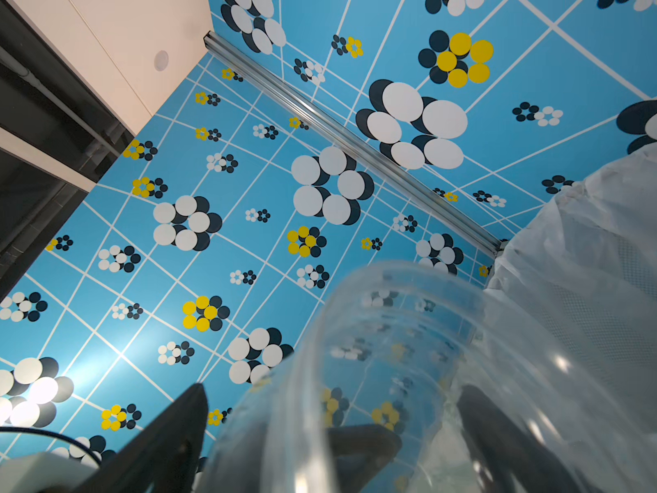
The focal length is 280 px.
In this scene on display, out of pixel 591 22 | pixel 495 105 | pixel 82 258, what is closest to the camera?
pixel 591 22

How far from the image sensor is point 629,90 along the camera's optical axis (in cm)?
36.3

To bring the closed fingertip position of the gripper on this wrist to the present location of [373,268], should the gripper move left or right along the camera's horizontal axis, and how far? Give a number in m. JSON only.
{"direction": "right", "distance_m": 0.078}

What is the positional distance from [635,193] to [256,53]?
0.77 m

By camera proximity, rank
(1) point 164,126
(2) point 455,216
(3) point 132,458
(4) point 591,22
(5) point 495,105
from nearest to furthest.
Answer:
1. (3) point 132,458
2. (4) point 591,22
3. (5) point 495,105
4. (1) point 164,126
5. (2) point 455,216

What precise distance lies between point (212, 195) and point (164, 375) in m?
0.39

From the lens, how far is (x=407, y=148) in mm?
662

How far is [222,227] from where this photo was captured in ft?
2.16

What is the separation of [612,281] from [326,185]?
55.4 cm

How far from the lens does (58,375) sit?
562 millimetres

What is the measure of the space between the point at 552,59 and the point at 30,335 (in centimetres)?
102.4

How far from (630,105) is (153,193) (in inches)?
34.33

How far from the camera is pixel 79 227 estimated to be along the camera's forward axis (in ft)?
1.98

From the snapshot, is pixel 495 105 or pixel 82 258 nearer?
pixel 495 105

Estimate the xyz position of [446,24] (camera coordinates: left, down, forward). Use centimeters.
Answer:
(-18.0, -31.6, 41.5)

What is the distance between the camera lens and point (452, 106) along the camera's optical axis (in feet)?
1.68

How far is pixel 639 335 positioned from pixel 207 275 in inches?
28.00

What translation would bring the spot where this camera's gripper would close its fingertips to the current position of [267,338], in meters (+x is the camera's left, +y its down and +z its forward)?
(0.140, 0.151, 0.548)

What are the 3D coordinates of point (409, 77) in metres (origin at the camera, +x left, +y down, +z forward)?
(-0.153, -0.297, 0.514)

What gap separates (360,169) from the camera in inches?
29.15

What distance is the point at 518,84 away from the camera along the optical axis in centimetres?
42.6

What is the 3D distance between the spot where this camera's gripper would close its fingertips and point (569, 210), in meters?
0.32

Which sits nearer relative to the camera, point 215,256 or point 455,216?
point 215,256

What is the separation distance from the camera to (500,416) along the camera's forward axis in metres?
0.08

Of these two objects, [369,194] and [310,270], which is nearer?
[310,270]

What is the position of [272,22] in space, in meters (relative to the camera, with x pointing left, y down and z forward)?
(0.122, -0.459, 0.594)

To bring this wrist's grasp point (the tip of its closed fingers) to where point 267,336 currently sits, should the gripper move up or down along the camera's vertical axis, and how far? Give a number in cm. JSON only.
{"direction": "down", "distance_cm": 14.6}
